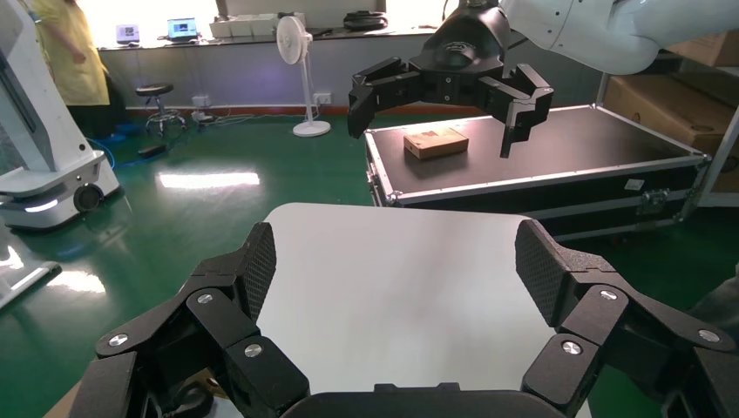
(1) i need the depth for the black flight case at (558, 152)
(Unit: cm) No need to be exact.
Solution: I'd estimate 168 cm.
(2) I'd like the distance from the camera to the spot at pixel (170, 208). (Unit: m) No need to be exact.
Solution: Its depth is about 2.50 m.
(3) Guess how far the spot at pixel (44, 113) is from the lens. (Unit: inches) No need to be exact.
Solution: Estimated at 86 in.
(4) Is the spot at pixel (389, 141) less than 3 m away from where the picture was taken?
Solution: Yes.
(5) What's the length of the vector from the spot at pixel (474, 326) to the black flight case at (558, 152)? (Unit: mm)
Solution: My estimate is 1388 mm.
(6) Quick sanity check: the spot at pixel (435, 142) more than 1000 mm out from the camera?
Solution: Yes.
